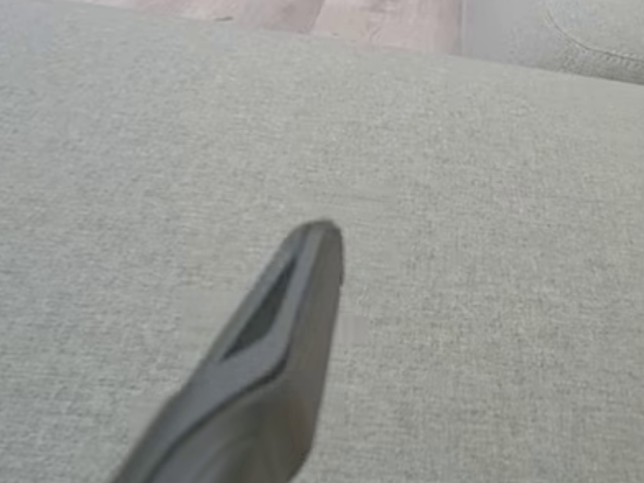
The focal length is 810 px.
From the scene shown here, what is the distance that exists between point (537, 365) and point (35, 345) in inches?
5.87

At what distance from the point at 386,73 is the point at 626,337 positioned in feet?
0.74

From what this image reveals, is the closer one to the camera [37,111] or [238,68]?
[37,111]

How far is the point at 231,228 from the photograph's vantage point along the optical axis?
0.30 meters

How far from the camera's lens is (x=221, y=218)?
306mm

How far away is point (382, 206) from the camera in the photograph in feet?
1.04

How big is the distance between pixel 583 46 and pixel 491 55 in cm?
17.7

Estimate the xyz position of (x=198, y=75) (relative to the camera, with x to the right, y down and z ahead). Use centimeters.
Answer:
(-5.9, -8.2, 41.0)

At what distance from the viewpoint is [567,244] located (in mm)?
302

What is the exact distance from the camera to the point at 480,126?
0.38 meters

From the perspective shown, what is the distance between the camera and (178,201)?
0.31 metres

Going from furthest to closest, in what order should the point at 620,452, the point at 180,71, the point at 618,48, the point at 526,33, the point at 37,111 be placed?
1. the point at 526,33
2. the point at 618,48
3. the point at 180,71
4. the point at 37,111
5. the point at 620,452

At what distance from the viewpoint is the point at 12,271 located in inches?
11.06

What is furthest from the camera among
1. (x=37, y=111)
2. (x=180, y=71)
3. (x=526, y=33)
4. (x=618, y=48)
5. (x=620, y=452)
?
(x=526, y=33)

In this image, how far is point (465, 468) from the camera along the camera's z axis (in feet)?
0.73

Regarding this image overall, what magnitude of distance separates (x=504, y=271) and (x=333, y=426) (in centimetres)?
9.1

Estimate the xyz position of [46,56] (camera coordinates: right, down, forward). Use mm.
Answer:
(-131, -91, 420)

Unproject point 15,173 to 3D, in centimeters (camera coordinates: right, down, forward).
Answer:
(-11.1, -2.6, 32.5)

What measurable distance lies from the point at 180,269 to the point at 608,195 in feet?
0.58

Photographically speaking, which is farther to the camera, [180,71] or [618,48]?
[618,48]

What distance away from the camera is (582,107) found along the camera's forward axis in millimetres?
417

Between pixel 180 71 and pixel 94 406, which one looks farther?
pixel 180 71

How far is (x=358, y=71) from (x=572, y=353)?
8.99 inches
